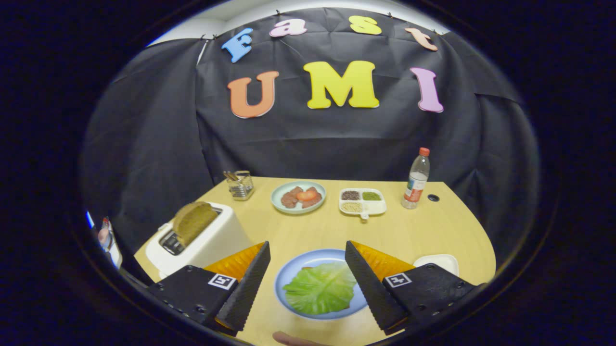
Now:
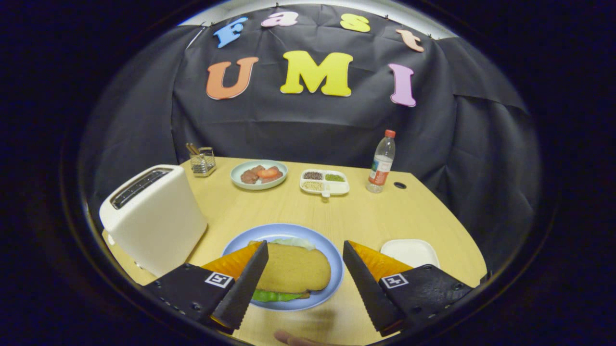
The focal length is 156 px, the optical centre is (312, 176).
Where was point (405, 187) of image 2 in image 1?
[438, 199]
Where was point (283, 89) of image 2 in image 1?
[310, 104]
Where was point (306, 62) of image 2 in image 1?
[329, 74]
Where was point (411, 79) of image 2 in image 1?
[435, 83]
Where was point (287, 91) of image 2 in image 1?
[315, 106]
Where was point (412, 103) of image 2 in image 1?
[439, 108]
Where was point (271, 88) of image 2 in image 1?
[297, 104]
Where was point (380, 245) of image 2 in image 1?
[412, 263]
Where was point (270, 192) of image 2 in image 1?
[311, 216]
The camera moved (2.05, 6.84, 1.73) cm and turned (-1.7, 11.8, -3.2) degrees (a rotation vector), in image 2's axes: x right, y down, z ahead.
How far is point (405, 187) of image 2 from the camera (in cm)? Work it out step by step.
In image 1: (438, 199)
Lens distortion: too large to triangulate
Depth by eye ≈ 53.2 cm
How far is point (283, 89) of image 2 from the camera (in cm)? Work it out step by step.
In image 1: (310, 104)
Lens distortion: too large to triangulate
Depth by eye ≈ 64.2 cm
